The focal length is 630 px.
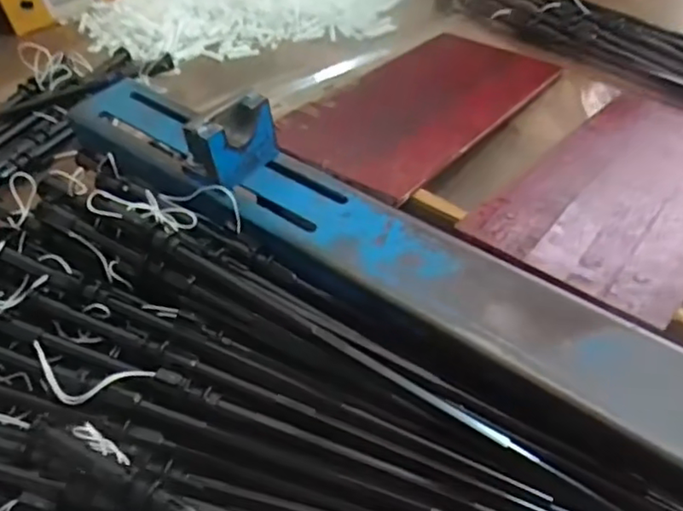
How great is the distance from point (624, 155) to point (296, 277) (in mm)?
339

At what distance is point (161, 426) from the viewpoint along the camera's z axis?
0.425 metres

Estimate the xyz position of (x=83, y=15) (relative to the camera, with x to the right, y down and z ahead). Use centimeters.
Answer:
(-39.6, -37.0, 97.1)

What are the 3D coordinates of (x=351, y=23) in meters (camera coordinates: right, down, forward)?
(0.014, -0.328, 0.879)

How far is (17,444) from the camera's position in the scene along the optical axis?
0.405 m

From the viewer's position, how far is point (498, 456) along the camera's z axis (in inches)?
16.38

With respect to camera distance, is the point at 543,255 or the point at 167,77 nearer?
the point at 543,255

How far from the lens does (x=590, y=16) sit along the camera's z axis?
0.792 metres

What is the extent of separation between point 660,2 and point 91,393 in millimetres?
843

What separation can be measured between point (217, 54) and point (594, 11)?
50.2cm

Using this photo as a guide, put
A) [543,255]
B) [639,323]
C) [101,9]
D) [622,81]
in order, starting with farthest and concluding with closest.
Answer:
[101,9] > [622,81] > [543,255] > [639,323]

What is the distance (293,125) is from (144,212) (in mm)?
179

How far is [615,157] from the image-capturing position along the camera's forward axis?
590 mm

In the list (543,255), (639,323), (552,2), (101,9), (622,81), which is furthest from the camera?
(101,9)

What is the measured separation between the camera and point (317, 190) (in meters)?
0.531

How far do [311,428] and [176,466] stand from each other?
0.302ft

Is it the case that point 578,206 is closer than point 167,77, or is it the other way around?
point 578,206

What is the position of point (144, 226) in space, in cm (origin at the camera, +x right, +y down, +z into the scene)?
(-15.1, -2.2, 48.5)

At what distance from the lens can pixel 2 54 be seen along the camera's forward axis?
0.922m

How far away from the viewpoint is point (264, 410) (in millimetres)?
442

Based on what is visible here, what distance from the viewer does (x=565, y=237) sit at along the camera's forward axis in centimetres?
49.4

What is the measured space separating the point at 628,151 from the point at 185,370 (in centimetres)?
45.2

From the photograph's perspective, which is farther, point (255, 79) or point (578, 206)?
point (255, 79)
